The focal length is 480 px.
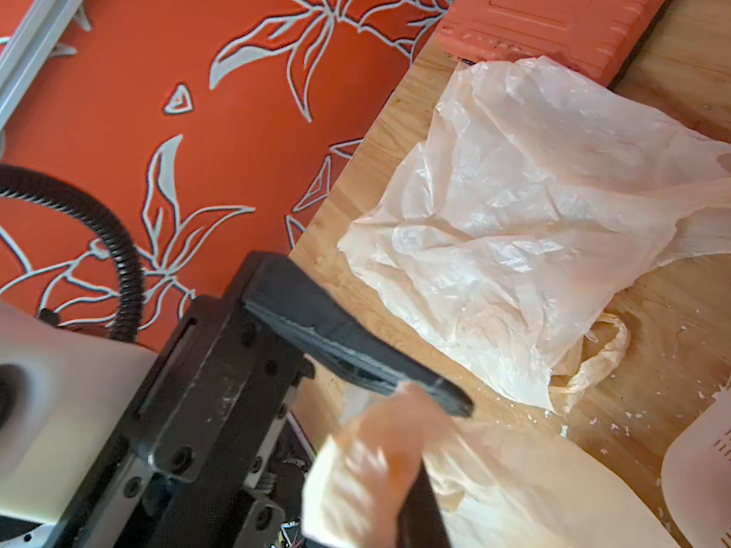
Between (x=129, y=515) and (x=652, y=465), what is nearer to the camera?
(x=129, y=515)

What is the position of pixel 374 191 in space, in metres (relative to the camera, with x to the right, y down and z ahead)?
(0.015, -0.122, 0.729)

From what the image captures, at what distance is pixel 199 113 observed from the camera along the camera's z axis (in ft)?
2.172

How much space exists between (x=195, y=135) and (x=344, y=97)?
0.245 metres

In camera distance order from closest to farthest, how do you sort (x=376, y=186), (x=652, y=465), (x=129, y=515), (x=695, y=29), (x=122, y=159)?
(x=129, y=515) → (x=652, y=465) → (x=695, y=29) → (x=122, y=159) → (x=376, y=186)

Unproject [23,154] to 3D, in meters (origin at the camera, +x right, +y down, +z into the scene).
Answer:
(-0.403, -0.136, 0.580)

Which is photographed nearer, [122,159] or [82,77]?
[82,77]

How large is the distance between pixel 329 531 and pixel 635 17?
0.578 m

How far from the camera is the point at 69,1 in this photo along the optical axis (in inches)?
19.62

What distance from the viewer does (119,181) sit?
25.74 inches

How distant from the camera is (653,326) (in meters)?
0.450

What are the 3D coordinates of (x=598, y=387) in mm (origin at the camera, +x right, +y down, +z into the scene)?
(229, 101, 469)

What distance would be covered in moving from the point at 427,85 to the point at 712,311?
0.481 meters

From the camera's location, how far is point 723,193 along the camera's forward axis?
1.285 ft

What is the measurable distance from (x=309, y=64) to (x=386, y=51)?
5.73 inches

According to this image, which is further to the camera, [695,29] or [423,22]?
[423,22]

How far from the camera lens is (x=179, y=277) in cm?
78.3

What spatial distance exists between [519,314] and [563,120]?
0.209 m

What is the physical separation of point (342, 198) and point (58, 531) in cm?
65.1

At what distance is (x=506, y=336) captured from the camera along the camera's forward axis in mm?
481

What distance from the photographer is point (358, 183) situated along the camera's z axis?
757mm

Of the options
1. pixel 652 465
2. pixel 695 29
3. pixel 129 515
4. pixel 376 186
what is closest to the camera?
pixel 129 515

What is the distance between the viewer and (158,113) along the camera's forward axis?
63.4 cm
